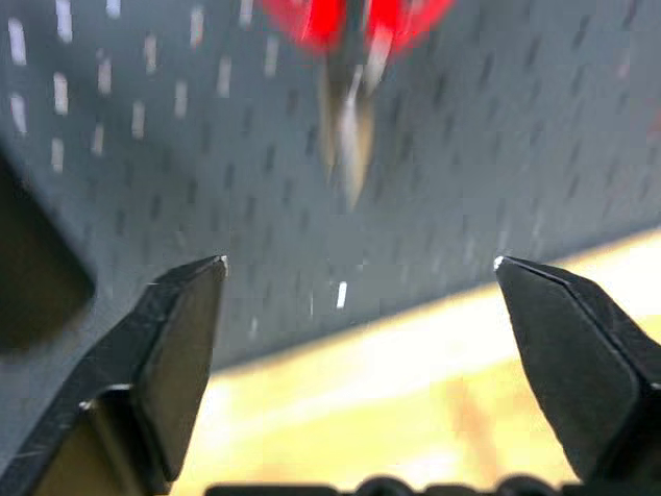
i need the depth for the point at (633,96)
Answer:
I'd estimate 22.1 centimetres.
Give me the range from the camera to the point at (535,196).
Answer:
Maybe 25.8 centimetres.
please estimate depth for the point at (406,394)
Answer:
The point at (406,394) sits about 28.4 centimetres away.
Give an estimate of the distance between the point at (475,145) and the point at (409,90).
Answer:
Looks like 5.3 centimetres.
